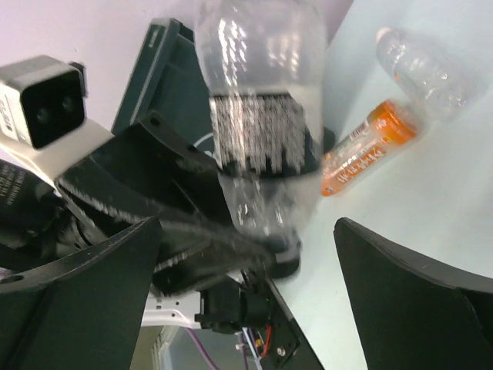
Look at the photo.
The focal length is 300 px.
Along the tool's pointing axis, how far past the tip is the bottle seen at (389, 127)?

I'd say 9.2 in.

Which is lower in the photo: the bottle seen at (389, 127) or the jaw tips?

In the photo, the jaw tips appear lower than the bottle seen at (389, 127).

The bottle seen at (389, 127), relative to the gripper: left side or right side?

Right, judging by the image.

